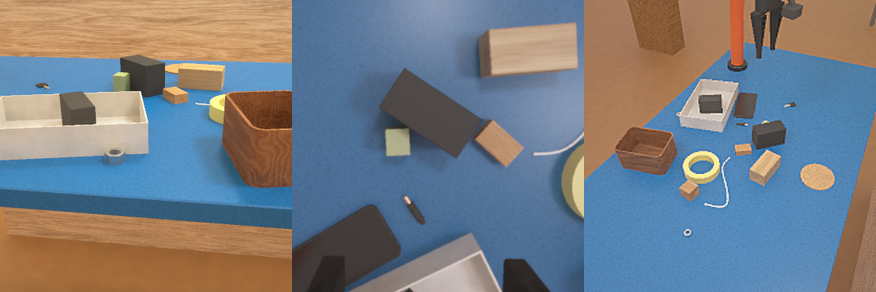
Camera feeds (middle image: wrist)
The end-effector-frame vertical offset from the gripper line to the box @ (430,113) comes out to 0.05 meters up.
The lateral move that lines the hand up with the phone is 0.08 meters left.
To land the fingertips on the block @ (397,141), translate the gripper 0.01 meters left, 0.01 meters up and 0.24 meters forward.
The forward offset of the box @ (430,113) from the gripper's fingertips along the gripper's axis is 0.22 meters.
